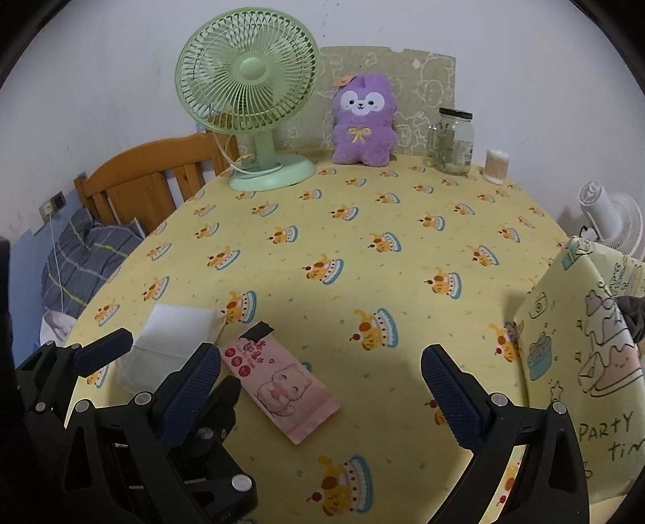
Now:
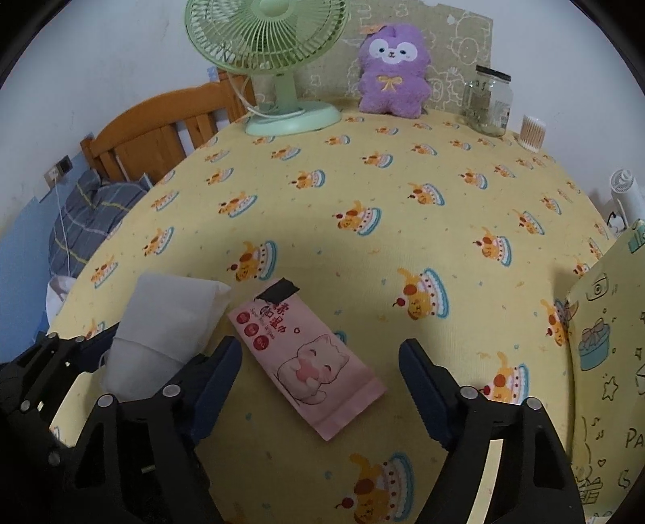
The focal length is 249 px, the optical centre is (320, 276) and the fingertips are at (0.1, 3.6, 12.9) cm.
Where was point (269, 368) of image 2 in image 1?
[251, 389]
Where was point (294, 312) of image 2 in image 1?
[269, 347]
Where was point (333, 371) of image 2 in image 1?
[299, 390]
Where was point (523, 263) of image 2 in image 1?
[473, 294]
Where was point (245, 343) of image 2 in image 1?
[231, 371]
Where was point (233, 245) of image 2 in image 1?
[220, 294]
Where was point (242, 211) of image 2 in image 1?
[227, 264]
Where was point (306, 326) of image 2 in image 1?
[279, 357]
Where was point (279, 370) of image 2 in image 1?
[258, 390]
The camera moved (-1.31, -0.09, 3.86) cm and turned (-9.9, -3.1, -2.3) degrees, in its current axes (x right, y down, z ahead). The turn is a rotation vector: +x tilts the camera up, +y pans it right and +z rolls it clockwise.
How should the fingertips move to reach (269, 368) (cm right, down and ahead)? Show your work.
Match in image 1: (251, 389)
Lens distortion: too large to triangulate
Depth by eye ≈ 11.6 cm
Right of the camera ≈ -2.5 cm
Down from the camera ≈ 4.6 cm
Offset = (right, down, depth) - fingertips = (-2.5, 4.6, 11.6) - (0.1, 3.6, 12.9) = (-2.6, 1.0, -1.3) cm
Between the fingers? maybe
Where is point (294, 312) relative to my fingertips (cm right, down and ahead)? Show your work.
Match in image 1: (269, 347)
Lens distortion: too large to triangulate
Depth by eye ≈ 13.2 cm
Right of the camera = (x - centre x) * depth / focal length = (294 - 320) * 13.2 / 249 = -1.4 cm
Down from the camera = (y - centre y) * depth / focal length = (312 - 276) * 13.2 / 249 = 1.9 cm
Offset = (right, down, depth) - fingertips = (-1.4, 1.9, 13.2) - (0.1, 3.6, 12.9) = (-1.5, -1.7, 0.3) cm
Between the fingers? maybe
